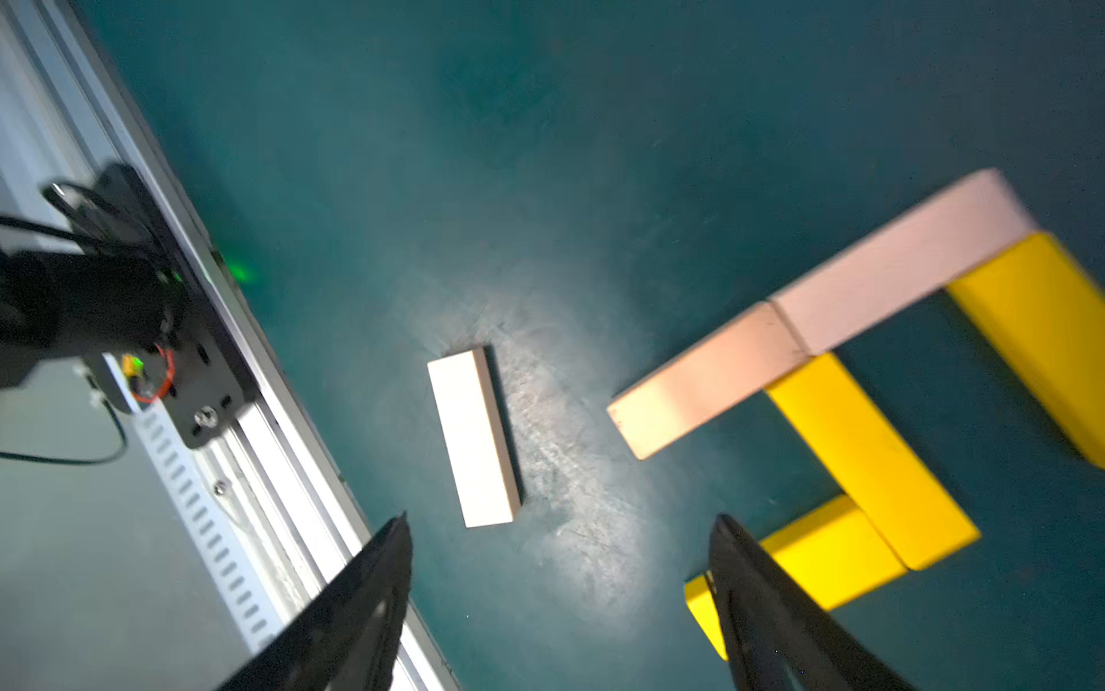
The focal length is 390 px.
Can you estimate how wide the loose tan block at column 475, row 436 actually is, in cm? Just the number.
3.4
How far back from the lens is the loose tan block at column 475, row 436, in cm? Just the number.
21.8
